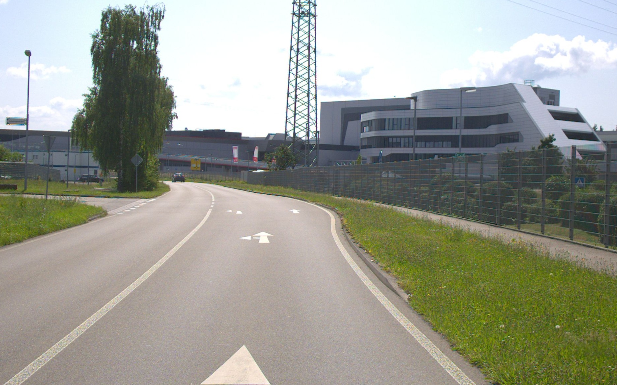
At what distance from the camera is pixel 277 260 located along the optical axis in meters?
20.3

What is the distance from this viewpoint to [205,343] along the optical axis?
1046 centimetres

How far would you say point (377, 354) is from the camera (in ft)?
32.3

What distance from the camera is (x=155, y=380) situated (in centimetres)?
848

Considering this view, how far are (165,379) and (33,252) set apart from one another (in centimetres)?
1409

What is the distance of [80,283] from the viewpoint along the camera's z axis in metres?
15.9

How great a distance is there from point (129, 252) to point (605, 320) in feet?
42.1

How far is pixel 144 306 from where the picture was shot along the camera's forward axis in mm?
13268

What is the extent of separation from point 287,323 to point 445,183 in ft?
106

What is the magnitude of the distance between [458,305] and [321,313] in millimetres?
1528

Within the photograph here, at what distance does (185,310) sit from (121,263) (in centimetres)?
666

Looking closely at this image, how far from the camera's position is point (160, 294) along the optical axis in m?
14.6

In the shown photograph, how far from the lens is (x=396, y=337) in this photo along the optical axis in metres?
10.8

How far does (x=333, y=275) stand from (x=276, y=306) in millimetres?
4307

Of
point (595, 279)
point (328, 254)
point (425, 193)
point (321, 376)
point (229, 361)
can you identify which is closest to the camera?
point (321, 376)

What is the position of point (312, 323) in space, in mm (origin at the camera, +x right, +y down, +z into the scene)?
(42, 1377, 12050)

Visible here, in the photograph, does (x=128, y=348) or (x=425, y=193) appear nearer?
(x=128, y=348)

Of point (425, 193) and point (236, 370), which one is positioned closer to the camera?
point (236, 370)

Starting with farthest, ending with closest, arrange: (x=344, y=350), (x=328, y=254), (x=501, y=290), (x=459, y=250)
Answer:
(x=328, y=254)
(x=459, y=250)
(x=501, y=290)
(x=344, y=350)

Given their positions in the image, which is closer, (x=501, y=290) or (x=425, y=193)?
(x=501, y=290)

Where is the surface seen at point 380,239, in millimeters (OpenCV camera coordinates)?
(1442, 941, 22901)

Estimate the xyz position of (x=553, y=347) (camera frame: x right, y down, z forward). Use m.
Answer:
(2.04, 1.28, 9.47)

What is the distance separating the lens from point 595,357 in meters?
8.91
